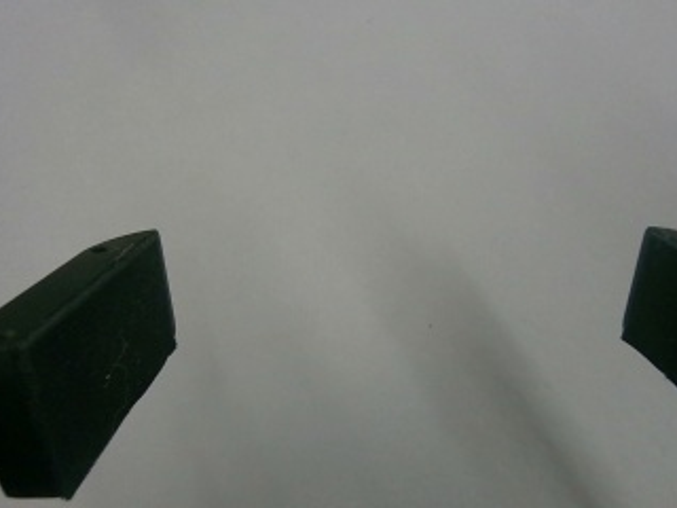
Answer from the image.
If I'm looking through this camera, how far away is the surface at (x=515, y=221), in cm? 16.1 centimeters
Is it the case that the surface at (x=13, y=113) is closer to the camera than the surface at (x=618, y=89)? no
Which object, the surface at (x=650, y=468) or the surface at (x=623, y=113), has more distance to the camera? the surface at (x=623, y=113)
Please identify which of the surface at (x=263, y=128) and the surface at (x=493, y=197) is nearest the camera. the surface at (x=493, y=197)
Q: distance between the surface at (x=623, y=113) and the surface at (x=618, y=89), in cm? 1.1 centimeters
